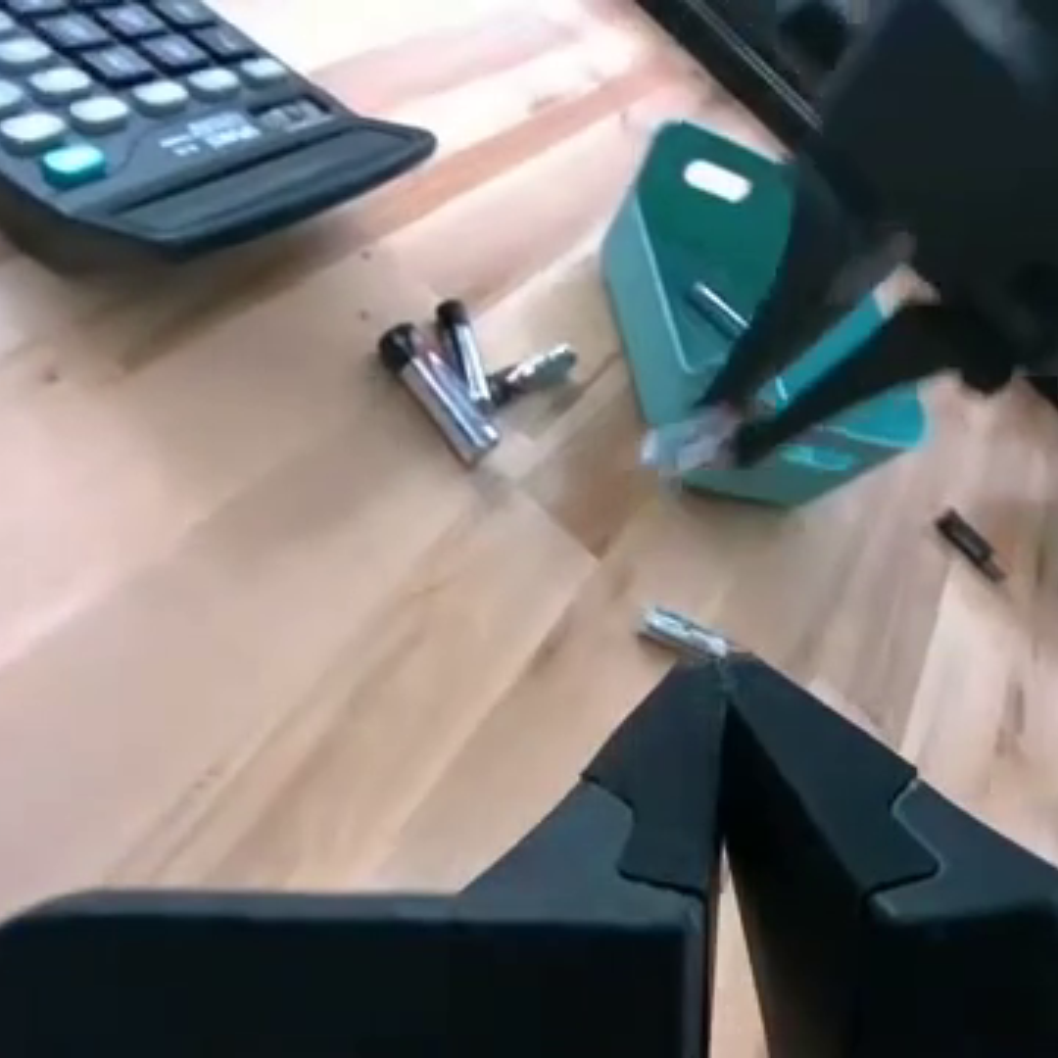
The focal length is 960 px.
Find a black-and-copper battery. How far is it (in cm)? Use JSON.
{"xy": [409, 357], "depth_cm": 30.8}
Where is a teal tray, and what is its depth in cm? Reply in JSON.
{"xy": [697, 233], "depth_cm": 43.2}
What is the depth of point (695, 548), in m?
0.35
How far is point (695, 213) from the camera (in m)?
0.42
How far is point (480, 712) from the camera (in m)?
0.26
